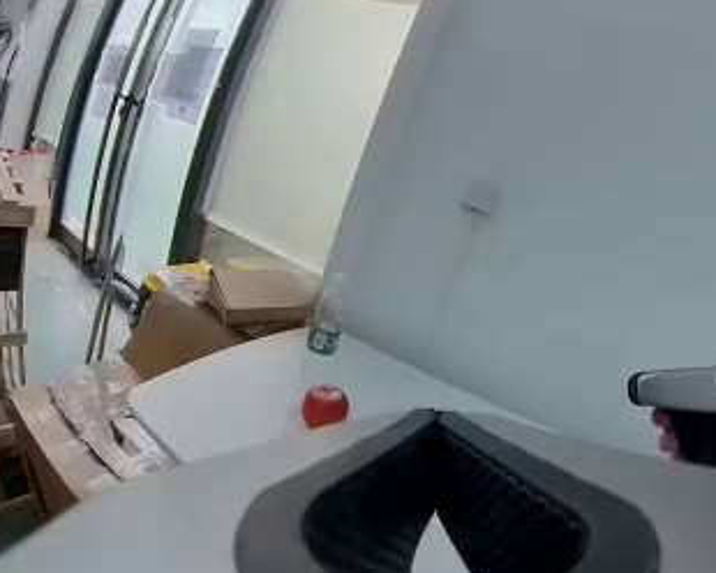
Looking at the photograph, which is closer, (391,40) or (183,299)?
(183,299)

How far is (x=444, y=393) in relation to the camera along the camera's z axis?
816mm

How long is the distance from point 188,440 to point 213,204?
1429 mm

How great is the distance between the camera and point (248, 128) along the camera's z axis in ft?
5.143

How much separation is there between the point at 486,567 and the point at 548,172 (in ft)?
3.029

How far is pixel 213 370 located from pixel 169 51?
2.054m

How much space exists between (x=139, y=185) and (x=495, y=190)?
201.4 centimetres

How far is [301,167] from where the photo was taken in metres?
1.454

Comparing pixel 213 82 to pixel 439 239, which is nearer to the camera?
pixel 439 239

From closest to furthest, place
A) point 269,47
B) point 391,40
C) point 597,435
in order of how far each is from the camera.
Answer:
1. point 597,435
2. point 391,40
3. point 269,47

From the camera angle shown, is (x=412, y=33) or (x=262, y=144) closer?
(x=412, y=33)

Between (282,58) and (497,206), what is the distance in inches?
50.15

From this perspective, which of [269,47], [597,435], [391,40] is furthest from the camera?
[269,47]

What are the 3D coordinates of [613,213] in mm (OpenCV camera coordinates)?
(649, -180, 729)

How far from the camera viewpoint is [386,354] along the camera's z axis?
94.6 cm

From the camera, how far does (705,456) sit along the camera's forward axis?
0.573 ft

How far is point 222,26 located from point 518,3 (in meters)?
1.568

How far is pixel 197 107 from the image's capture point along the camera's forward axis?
1.672 metres

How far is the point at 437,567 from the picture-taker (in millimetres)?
384

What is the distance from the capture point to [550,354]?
0.836 m

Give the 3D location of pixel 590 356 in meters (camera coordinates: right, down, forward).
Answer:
(0.604, 0.203, 0.792)

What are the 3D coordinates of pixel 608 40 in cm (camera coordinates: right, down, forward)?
(66.1, -67.8, 65.5)

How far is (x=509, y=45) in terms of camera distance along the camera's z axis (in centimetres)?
77.5
